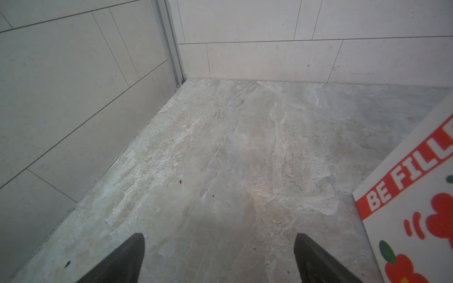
side-to-side offset of the paper bag at [404, 233] from fingertips 14.4 centimetres right
Can you tell how far the paper bag at [404, 233] is from the camera? 12.1 centimetres
